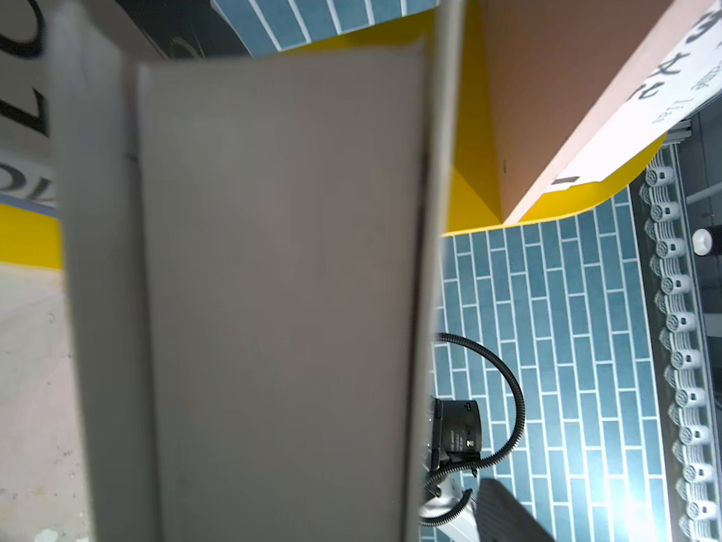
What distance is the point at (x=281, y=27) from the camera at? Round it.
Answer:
Looks like 43cm.
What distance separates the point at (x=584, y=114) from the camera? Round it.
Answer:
About 15cm from the camera.
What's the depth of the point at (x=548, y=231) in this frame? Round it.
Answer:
I'd estimate 85cm.
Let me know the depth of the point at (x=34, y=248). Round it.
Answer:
28cm or so.
